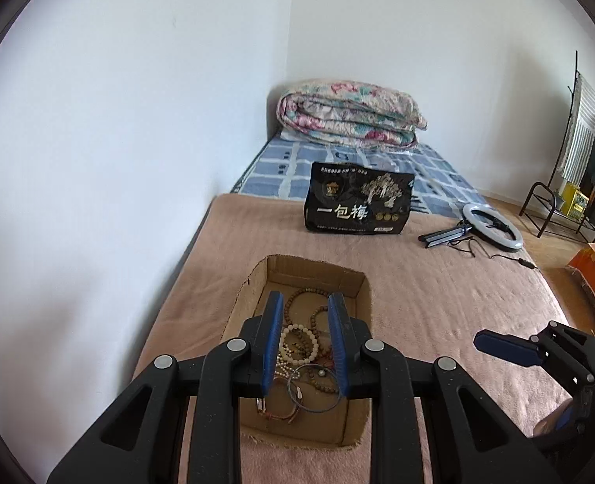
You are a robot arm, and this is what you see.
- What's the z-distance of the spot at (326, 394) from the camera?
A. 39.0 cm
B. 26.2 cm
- B. 26.2 cm
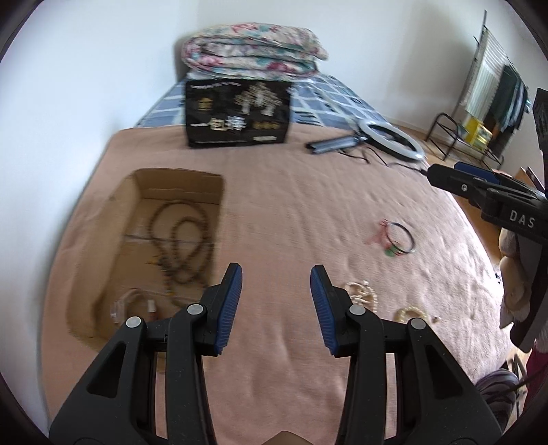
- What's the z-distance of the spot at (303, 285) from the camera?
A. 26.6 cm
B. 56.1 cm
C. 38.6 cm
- A. 26.6 cm
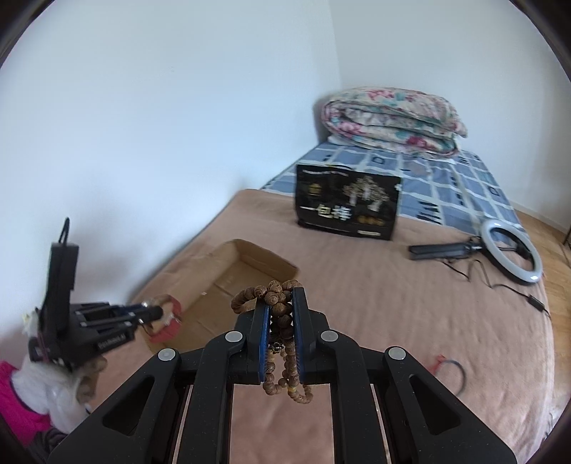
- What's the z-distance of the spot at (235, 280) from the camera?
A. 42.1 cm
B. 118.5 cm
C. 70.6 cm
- A. 42.1 cm
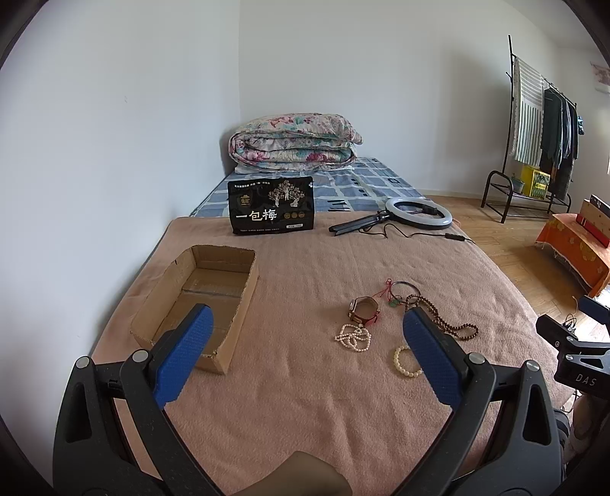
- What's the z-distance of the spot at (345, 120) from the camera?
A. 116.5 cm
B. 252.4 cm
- A. 116.5 cm
